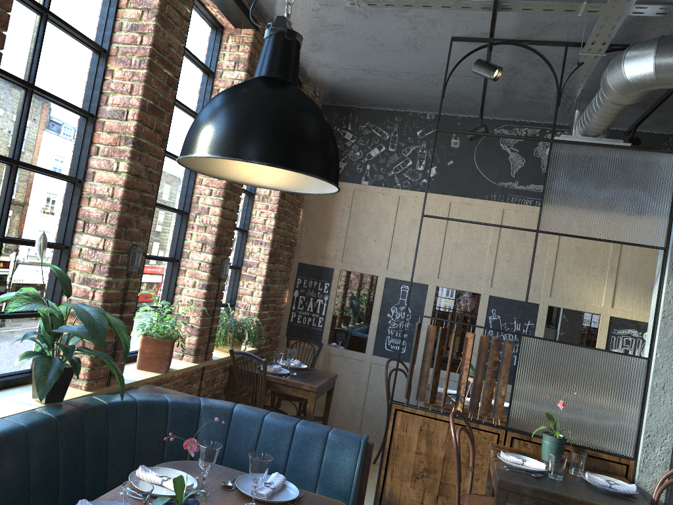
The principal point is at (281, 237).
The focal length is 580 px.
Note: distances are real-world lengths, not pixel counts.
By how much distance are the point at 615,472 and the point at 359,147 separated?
141 inches

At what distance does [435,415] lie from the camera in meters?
3.75

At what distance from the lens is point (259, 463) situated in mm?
2209

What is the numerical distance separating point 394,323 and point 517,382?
6.53ft

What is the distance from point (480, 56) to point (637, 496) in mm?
2932

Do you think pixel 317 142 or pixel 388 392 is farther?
pixel 388 392

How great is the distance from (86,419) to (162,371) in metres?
0.97

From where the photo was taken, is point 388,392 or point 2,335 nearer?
point 2,335

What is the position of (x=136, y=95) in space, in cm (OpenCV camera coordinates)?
(-73, -72, 292)

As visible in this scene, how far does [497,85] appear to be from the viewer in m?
4.70

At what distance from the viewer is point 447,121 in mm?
5656

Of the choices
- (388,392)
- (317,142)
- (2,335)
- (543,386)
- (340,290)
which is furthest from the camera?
(340,290)

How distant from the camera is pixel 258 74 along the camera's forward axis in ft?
5.97

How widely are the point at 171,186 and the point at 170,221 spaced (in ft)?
0.81

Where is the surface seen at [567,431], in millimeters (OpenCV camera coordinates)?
(1755, 1189, 3548)

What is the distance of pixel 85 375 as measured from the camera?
2.85m

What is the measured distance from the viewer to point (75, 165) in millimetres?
2947

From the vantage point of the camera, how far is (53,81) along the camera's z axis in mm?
2709

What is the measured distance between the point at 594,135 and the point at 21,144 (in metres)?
3.89

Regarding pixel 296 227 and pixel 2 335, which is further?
pixel 296 227

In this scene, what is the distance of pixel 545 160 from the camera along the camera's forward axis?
537 cm

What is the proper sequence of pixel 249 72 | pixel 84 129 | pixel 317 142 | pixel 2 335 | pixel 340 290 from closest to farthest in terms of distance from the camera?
pixel 317 142 → pixel 2 335 → pixel 84 129 → pixel 249 72 → pixel 340 290

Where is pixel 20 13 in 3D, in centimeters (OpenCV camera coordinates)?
(-111, -95, 246)
